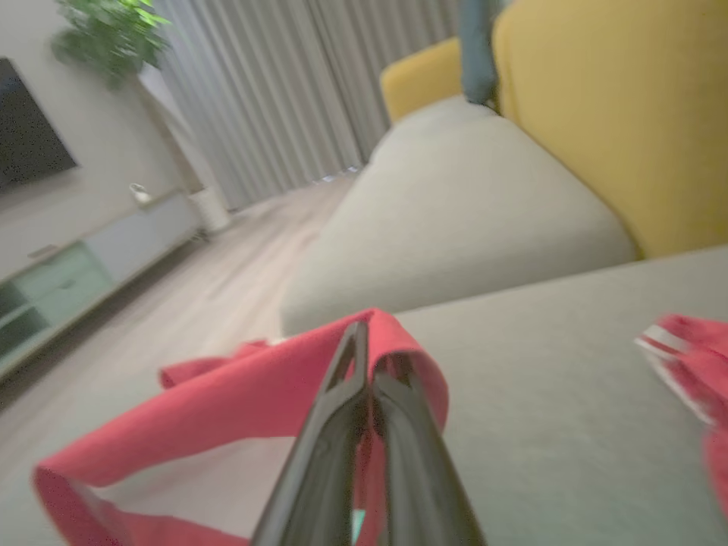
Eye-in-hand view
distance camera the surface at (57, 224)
The surface at (57, 224) has a depth from the camera of 240.6 centimeters.
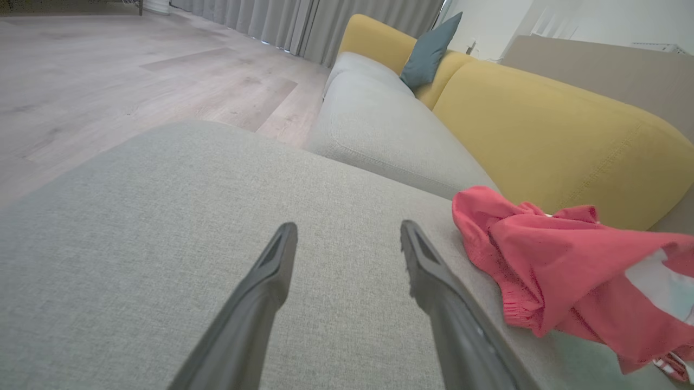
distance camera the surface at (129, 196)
The surface at (129, 196) has a depth from the camera of 23.7 centimeters.
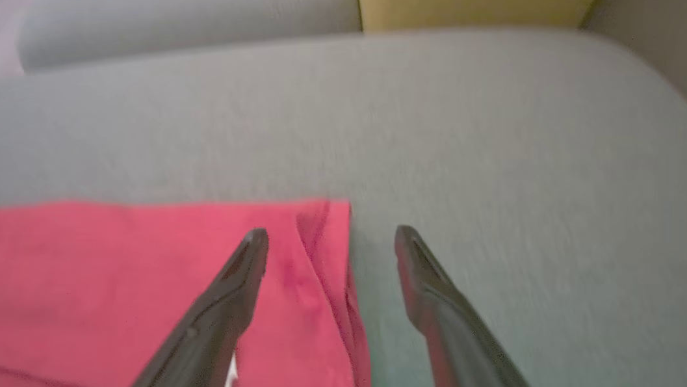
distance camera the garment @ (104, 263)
The garment @ (104, 263) has a depth from the camera of 20.0 centimeters.
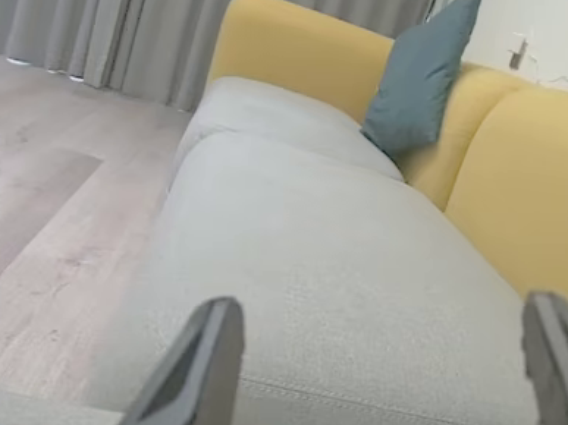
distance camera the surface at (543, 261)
The surface at (543, 261) has a depth from the camera of 114.1 centimeters.
